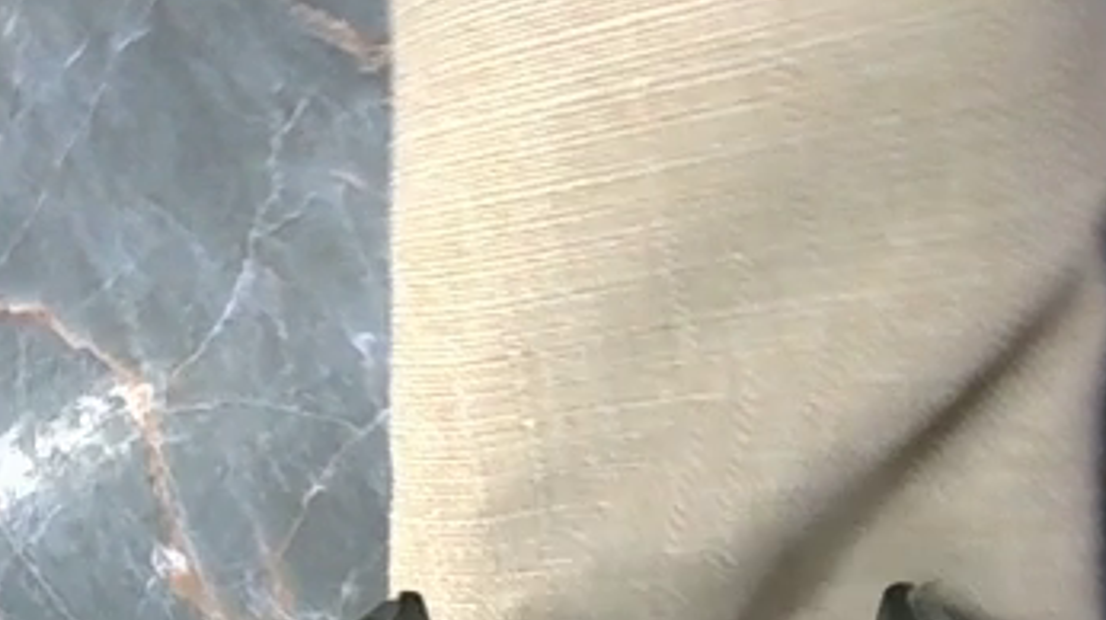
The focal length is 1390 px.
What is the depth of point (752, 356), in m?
0.144
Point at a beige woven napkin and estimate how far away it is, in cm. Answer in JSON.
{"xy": [762, 65], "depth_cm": 13.6}
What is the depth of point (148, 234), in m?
0.198
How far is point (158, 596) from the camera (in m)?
0.206
